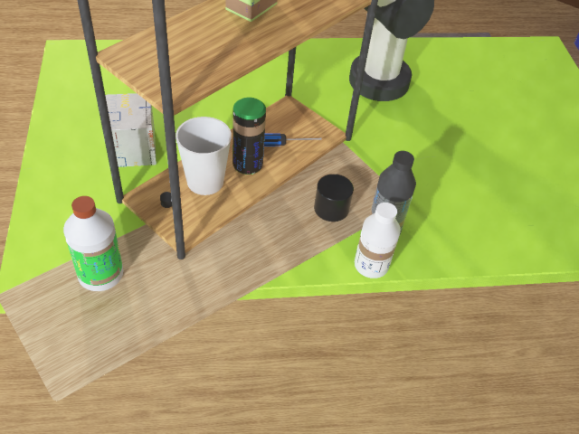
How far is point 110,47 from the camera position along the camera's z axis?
89.3cm

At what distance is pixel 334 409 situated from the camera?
1895mm

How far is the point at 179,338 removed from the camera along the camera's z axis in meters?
2.005

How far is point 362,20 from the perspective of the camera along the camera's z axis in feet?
10.350

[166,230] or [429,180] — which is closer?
[166,230]

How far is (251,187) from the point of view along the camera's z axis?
1.134 meters

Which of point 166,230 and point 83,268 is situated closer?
point 83,268

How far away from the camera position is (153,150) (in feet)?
3.730

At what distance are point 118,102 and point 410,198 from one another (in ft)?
1.689

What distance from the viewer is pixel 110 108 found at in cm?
112.0

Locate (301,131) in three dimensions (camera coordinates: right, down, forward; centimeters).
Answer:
(2.3, -15.8, 123.2)

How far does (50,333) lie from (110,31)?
7.535 feet

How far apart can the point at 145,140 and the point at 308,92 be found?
0.364 m

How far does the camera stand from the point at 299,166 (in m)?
1.174

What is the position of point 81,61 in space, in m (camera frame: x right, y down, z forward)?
(-0.415, -0.312, 1.333)

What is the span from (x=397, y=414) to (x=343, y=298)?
40.7 centimetres

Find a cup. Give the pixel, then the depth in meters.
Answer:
[207, 165], 1.048 meters

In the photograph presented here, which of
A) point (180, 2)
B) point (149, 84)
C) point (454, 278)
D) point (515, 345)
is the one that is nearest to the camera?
point (149, 84)

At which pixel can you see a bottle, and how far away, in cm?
[93, 245], 90.8 cm
